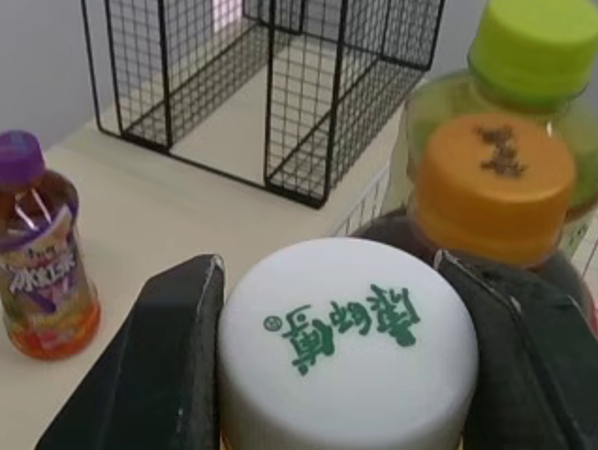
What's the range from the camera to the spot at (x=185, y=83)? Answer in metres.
0.743 metres
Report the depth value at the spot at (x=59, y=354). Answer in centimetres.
47.4 centimetres
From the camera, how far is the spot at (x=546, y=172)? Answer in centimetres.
14.2 centimetres
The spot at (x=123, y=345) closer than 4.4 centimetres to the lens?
no
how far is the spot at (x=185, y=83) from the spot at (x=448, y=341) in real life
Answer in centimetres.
68.9 centimetres
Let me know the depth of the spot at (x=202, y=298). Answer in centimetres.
8.3 centimetres
